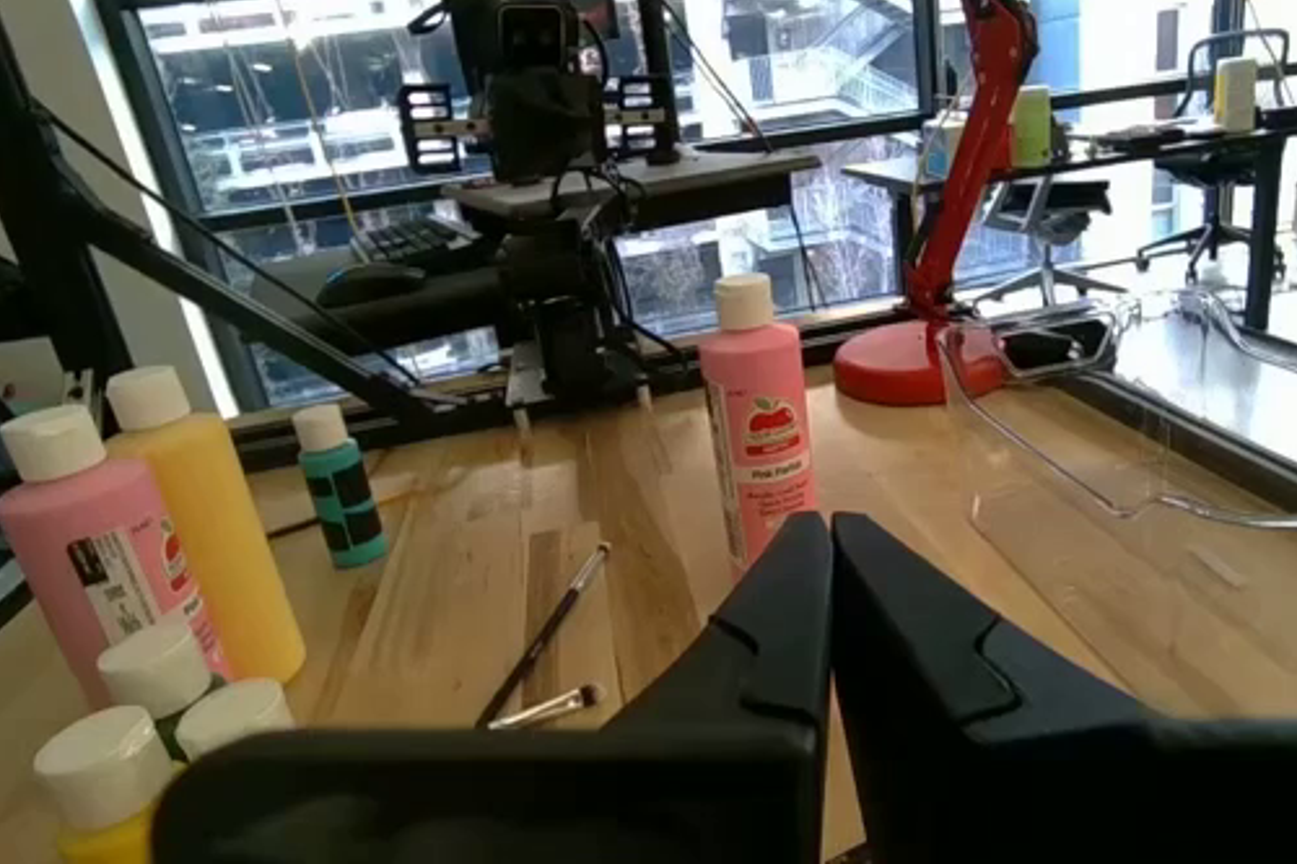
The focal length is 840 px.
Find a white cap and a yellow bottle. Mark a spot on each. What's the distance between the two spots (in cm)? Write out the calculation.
White cap: at (99, 764), depth ≈ 22.8 cm
Yellow bottle: at (180, 439), depth ≈ 36.8 cm
Offset in the image plane ≈ 11.1 cm
Depth offset = 36.8 - 22.8 = 14.0 cm
Distance = √(offset in the image plane² + depth offset²) = √(11.1² + 14.0²) = 17.9 cm
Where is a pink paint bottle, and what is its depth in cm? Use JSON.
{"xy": [81, 515], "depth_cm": 31.6}
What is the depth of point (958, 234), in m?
0.64
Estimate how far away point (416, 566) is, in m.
0.51
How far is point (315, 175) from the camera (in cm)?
327.9
